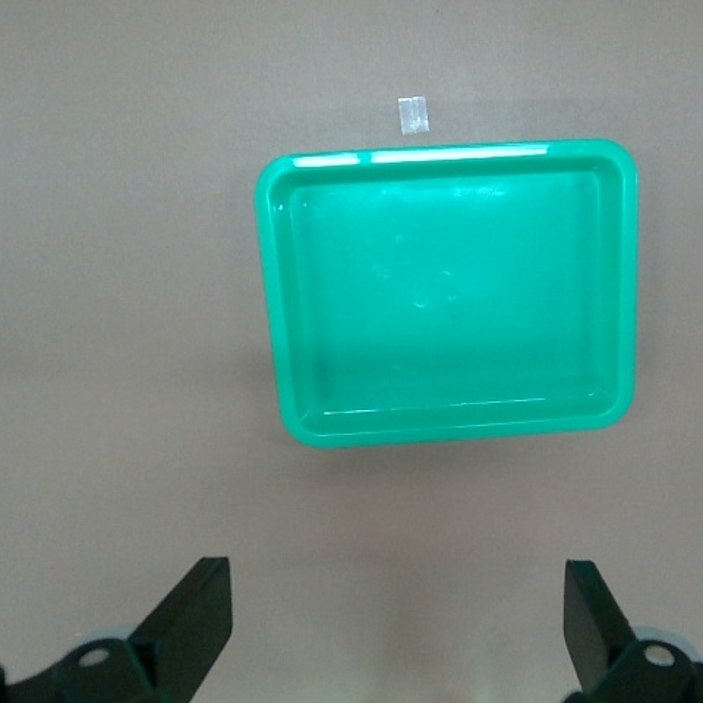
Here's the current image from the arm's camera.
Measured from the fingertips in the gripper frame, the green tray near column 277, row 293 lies 0.13 metres left, 0.09 metres up and 0.34 metres forward.
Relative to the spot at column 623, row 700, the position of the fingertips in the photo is higher.
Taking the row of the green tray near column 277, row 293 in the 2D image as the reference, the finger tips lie below it.
